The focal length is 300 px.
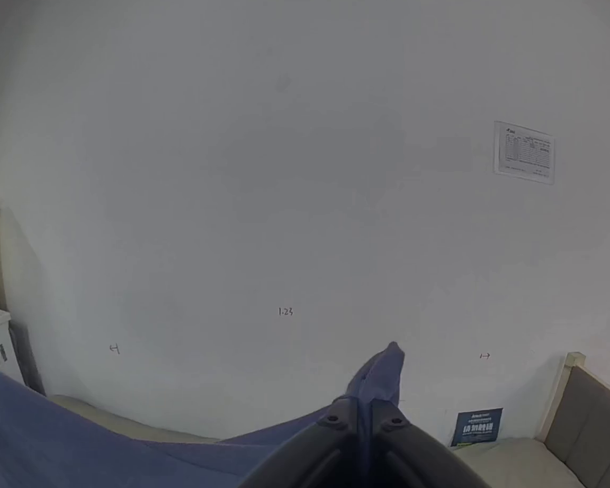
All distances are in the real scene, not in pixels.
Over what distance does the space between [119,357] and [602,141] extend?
1.847 metres

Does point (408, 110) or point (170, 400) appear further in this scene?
point (170, 400)

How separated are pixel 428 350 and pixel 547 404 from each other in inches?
21.99

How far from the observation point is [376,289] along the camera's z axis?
780mm

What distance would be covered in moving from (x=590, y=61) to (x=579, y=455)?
1370mm

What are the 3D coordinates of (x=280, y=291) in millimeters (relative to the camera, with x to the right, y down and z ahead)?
(-67, 127, 813)

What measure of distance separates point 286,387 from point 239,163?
2.131 feet

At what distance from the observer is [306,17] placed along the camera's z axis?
745 mm

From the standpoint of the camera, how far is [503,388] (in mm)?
747

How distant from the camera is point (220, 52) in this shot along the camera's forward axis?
78.5 centimetres

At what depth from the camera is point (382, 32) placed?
28.44 inches

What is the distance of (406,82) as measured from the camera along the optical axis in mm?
729

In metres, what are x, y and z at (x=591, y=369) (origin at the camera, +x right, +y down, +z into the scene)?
(1.043, 0.457, 0.688)

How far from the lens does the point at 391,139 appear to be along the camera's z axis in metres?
0.749

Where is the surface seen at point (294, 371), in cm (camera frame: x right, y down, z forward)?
(-4.2, 36.5, 82.4)

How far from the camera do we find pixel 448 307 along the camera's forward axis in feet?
2.485

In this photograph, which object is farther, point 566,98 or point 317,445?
point 566,98

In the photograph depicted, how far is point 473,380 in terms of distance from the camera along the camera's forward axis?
0.760 meters

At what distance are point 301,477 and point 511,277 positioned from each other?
89.5 cm

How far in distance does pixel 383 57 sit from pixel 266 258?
64.8 centimetres

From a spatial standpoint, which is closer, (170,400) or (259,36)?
(259,36)
